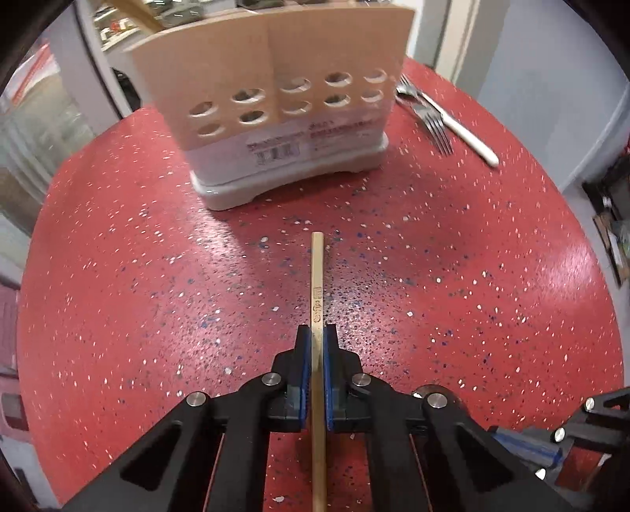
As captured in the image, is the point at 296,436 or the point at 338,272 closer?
the point at 296,436

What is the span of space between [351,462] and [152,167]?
0.30m

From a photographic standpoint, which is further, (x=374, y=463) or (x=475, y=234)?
(x=475, y=234)

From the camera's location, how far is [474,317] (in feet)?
0.44

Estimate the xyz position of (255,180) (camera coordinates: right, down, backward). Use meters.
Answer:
(-0.042, -0.060, -0.153)

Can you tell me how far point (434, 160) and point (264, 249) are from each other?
169mm

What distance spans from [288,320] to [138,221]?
162 millimetres

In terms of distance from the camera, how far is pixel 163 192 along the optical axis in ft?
0.59

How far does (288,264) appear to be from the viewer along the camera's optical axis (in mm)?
150

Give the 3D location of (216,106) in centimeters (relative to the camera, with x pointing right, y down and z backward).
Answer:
(-5.1, -8.2, -9.5)

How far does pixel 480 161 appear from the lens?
191mm

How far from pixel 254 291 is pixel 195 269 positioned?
1.82 inches

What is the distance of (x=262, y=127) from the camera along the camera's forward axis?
0.12 meters

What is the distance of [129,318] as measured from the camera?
0.444ft

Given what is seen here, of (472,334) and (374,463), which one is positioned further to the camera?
(472,334)

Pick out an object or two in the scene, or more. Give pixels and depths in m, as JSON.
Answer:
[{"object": "holder", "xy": [284, 130], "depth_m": 0.125}, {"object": "chopstick", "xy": [317, 284], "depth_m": 0.138}, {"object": "red speckled tabletop", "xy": [118, 276], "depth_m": 0.148}]

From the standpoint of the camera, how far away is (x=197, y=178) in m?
0.14

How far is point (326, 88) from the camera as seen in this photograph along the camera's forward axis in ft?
0.35
